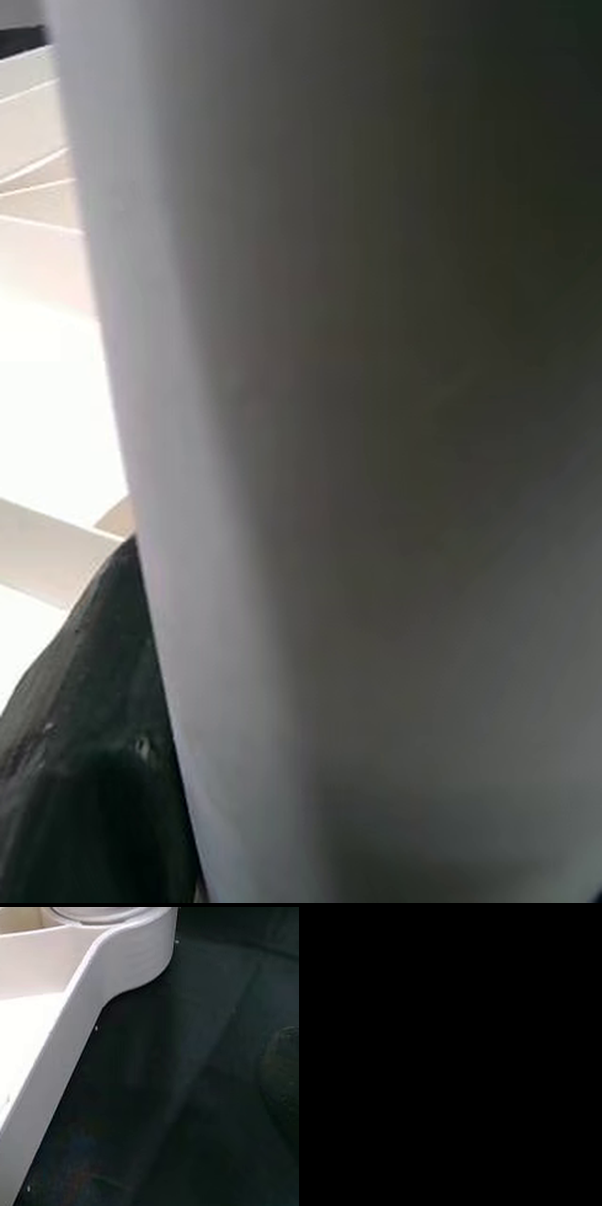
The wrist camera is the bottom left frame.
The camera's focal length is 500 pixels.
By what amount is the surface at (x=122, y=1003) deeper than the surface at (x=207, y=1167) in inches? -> 1.2
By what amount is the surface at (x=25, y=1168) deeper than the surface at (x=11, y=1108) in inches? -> 0.8
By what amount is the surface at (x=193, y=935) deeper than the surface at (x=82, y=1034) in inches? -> 2.2
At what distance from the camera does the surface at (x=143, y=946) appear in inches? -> 6.6
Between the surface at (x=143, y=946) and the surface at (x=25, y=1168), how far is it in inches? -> 3.2
